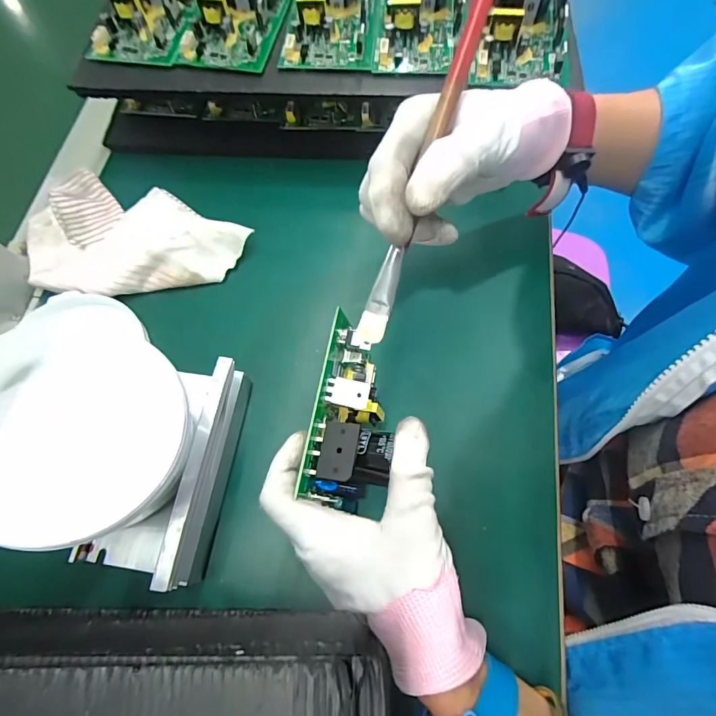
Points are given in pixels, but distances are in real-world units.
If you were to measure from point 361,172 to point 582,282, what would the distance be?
0.384m

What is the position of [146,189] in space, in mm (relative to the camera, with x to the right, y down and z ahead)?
(-187, -149, 372)

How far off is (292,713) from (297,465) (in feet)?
0.333

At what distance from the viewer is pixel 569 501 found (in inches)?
12.95

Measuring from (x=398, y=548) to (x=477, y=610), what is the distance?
3.29 inches

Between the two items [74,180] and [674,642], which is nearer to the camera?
[674,642]

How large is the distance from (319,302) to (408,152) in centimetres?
14.3

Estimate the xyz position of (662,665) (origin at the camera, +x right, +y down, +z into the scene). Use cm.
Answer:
(13.1, 13.2, 18.1)

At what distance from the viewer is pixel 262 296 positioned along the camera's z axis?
0.334 m

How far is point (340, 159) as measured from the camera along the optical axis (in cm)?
38.3

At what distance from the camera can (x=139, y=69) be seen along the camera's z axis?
337 millimetres

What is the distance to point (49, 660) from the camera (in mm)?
146

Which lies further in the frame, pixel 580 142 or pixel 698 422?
pixel 580 142

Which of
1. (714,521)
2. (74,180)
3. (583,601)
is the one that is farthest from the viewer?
(74,180)

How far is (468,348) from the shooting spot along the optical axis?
309 millimetres

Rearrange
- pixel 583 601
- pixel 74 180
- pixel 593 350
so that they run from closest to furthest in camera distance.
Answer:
pixel 583 601
pixel 74 180
pixel 593 350

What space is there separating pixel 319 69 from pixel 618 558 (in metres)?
0.404

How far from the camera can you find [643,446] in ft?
0.740

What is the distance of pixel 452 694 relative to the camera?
19.1 cm

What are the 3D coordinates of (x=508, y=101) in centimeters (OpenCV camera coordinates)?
(8.4, -14.4, 23.7)

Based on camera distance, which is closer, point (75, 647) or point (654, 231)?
point (75, 647)

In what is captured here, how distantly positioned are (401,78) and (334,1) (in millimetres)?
91

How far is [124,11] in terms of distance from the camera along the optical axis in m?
0.344
